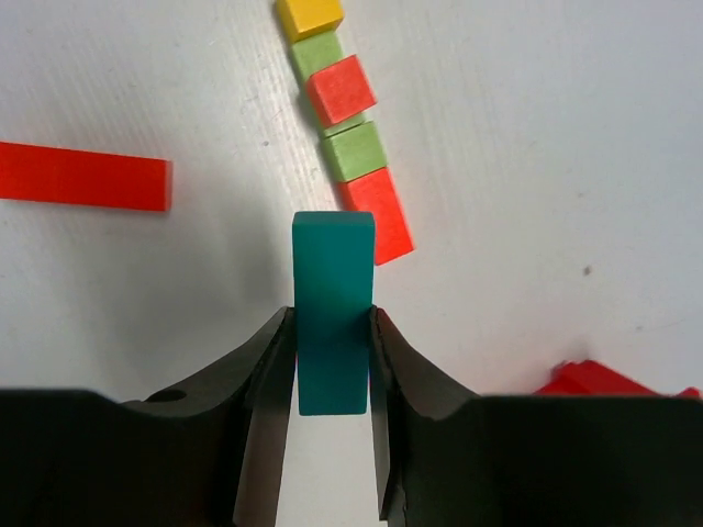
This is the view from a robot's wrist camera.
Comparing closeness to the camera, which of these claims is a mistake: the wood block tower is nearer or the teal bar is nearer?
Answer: the wood block tower is nearer
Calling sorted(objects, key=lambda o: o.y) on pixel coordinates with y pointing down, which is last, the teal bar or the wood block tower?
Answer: the teal bar
